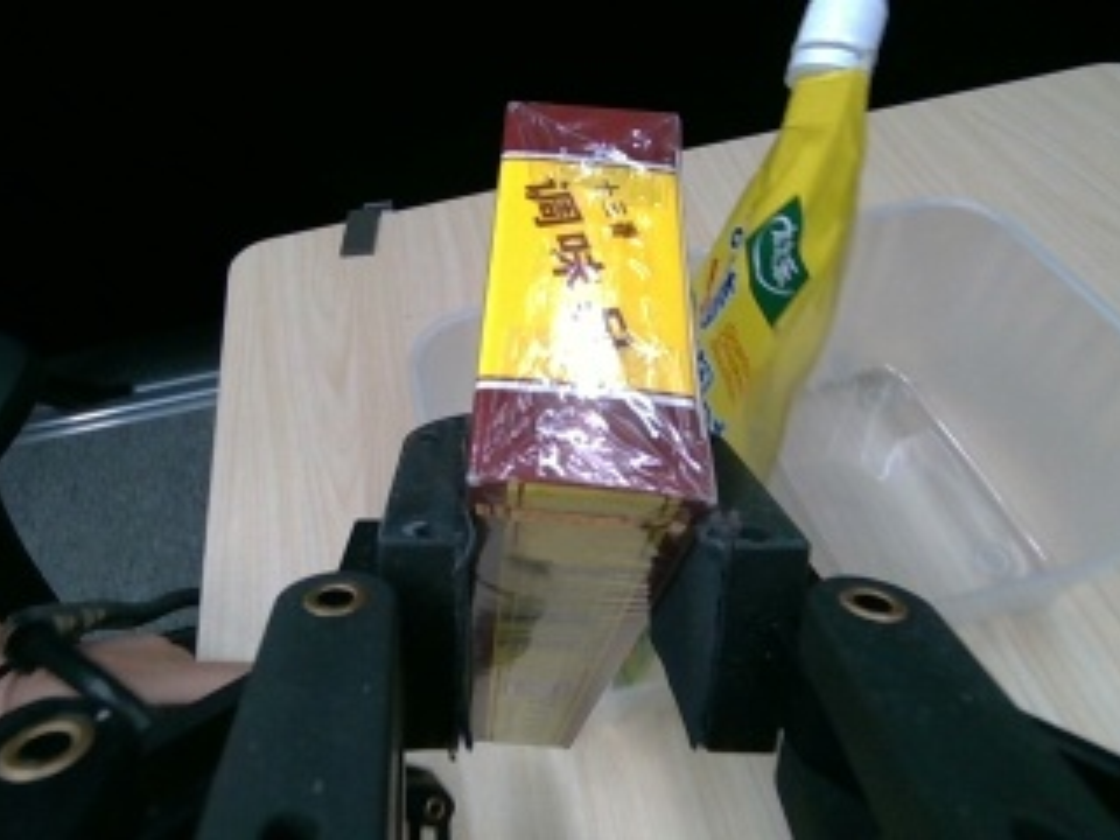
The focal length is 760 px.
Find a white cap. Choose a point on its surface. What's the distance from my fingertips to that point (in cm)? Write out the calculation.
Where the fingertips would meet: at (542, 464), depth ≈ 11.2 cm
White cap: at (841, 43), depth ≈ 19.4 cm
Forward = object depth - fingertip depth = 19.4 - 11.2 = 8.2 cm
Right of the fingertips ≈ 8.3 cm
Down from the fingertips ≈ -10.3 cm
Straight-line distance = sqrt(forward^2 + right^2 + down^2) = sqrt(8.2^2 + 8.3^2 + (-10.3)^2) = 15.6 cm
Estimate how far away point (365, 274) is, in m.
0.46
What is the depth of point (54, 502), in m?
1.22
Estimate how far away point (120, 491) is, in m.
1.22
